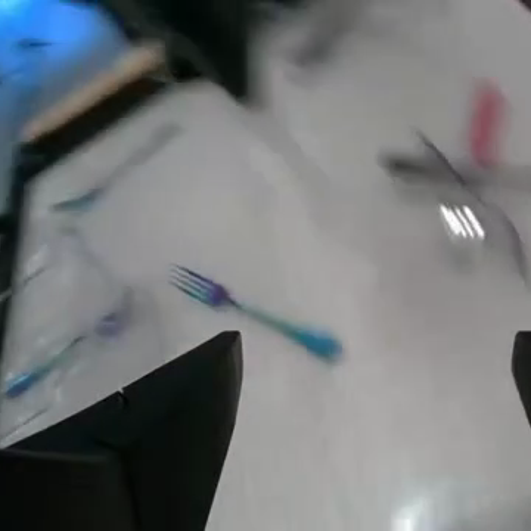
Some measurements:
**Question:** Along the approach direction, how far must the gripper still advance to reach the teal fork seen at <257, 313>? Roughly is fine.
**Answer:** 13 in from the fingertips.

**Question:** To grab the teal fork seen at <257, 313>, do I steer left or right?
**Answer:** Left, that's it.

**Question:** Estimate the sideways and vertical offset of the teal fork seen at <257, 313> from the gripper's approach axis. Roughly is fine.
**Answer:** You'd move 3 in left and 6 in down.

